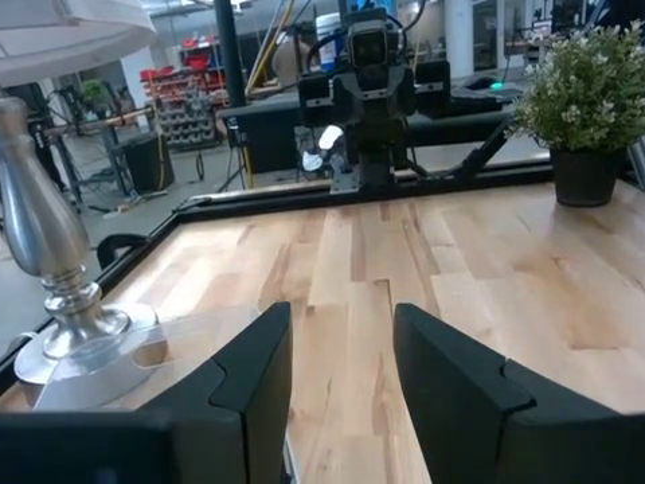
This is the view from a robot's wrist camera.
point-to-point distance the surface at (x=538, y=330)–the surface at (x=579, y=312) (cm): 4.6
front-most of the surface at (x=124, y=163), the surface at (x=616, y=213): surface at (x=616, y=213)
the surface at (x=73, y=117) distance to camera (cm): 402.9
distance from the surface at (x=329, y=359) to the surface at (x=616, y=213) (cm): 41.7
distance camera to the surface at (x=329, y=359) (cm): 36.9
